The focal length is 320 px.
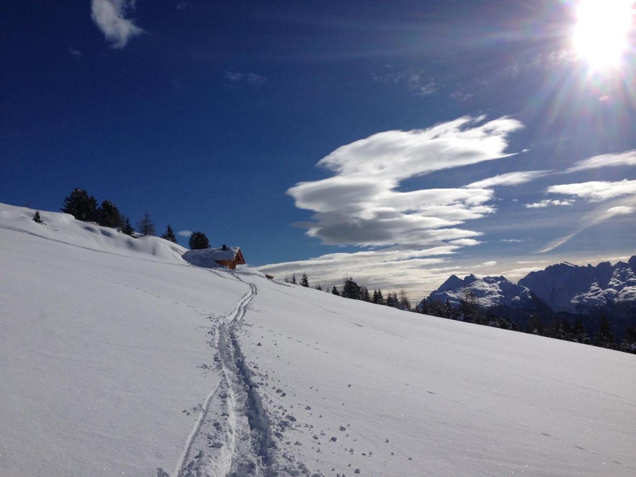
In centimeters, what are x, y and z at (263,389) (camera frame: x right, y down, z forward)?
(-122, 337, 705)

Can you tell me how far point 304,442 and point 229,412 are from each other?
1.60 m

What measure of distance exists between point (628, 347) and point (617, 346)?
3880 millimetres

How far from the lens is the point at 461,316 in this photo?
79.8 m

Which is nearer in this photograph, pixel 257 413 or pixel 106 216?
pixel 257 413

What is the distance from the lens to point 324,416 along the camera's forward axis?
6230 mm

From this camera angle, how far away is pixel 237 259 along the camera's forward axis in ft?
194

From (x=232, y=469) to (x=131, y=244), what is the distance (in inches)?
2460

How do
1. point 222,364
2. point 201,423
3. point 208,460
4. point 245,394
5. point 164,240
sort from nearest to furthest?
1. point 208,460
2. point 201,423
3. point 245,394
4. point 222,364
5. point 164,240

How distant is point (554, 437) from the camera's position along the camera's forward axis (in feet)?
22.6

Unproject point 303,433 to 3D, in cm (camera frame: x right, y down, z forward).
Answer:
(-24, 339, 550)

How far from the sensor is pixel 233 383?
724 centimetres

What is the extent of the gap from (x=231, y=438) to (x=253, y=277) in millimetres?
31545

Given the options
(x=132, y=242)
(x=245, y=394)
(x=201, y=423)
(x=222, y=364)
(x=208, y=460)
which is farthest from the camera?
(x=132, y=242)

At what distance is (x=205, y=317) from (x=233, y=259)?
142ft

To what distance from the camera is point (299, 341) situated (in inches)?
490

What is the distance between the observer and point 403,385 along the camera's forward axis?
883 centimetres

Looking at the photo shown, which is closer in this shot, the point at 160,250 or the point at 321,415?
the point at 321,415

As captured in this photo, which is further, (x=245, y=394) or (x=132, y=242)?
(x=132, y=242)

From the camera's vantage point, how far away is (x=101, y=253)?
27.9 meters

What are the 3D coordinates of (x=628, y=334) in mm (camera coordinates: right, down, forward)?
(64479, 19988, 65688)

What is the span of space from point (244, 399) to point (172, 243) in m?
77.9

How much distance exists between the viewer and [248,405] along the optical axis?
6.31 meters
